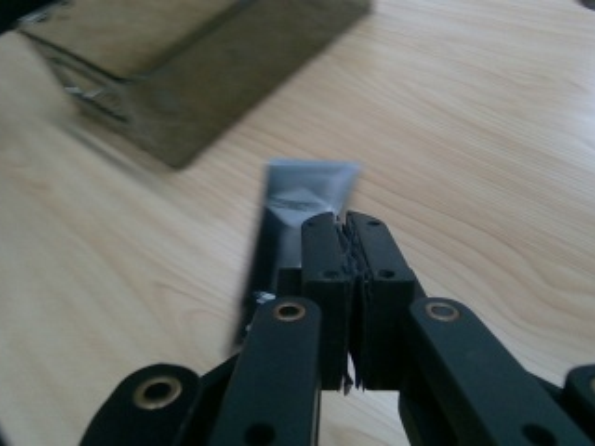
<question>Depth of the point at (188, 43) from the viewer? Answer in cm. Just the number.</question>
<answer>24.7</answer>
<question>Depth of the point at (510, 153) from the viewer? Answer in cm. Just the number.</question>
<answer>25.5</answer>
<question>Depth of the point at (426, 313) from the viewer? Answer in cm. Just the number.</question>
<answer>6.8</answer>
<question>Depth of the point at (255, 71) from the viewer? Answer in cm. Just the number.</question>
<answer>30.3</answer>
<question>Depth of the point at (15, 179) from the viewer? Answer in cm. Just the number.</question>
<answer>31.9</answer>
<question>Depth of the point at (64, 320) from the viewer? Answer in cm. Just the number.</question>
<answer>23.6</answer>
